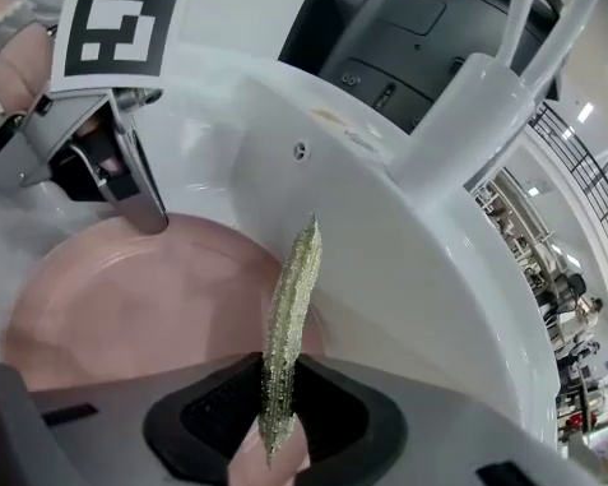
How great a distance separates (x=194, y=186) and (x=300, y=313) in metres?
0.227

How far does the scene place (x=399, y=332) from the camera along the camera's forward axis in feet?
0.403

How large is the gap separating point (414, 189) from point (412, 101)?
428mm

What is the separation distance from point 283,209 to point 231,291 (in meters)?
0.099

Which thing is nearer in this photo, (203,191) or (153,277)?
(153,277)

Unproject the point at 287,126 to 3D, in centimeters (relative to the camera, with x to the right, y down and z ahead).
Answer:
(-1.6, -12.6, 19.3)

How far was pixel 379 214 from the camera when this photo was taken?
13.6 cm

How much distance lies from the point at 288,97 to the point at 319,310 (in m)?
0.232

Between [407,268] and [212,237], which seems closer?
[407,268]

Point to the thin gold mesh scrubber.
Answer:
(293, 308)

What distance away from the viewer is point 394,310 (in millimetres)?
127

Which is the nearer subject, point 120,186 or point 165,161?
point 120,186

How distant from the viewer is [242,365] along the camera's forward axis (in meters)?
0.078

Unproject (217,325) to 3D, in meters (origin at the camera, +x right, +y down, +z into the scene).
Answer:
(-0.077, 0.074, 0.151)

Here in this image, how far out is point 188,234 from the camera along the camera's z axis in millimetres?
168

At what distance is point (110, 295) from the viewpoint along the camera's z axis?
111 millimetres

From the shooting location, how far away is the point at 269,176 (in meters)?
0.214

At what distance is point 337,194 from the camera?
0.519ft
